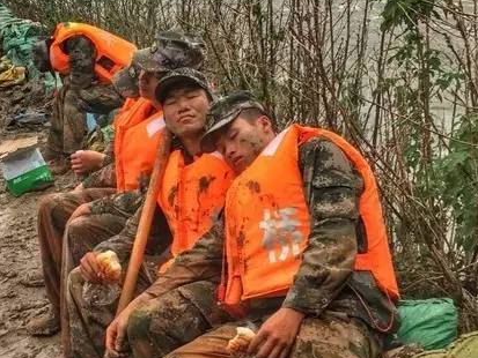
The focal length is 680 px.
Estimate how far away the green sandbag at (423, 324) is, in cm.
221.5
